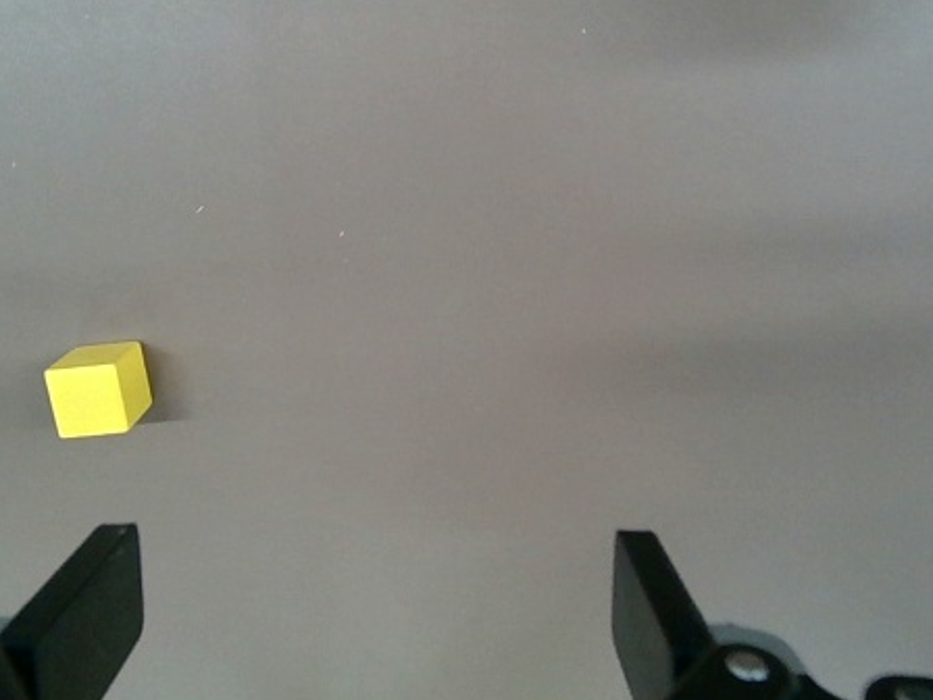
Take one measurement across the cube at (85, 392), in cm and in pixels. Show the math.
Physical span ≈ 6.6 cm
Opposite edges: (49, 399), (150, 382)
Apparent span = √((150 − 49)² + (399 − 382)²) = 102 px
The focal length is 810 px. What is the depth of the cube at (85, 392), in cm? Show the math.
Depth = focal length × physical span ÷ apparent span = 810 × 6.6 ÷ 102 = 52.4 cm
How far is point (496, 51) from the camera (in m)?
0.527
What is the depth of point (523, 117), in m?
0.537
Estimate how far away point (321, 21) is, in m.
0.525
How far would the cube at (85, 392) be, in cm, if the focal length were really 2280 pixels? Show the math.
Depth = focal length × physical span ÷ apparent span = 2280 × 6.6 ÷ 102 = 147.5 cm
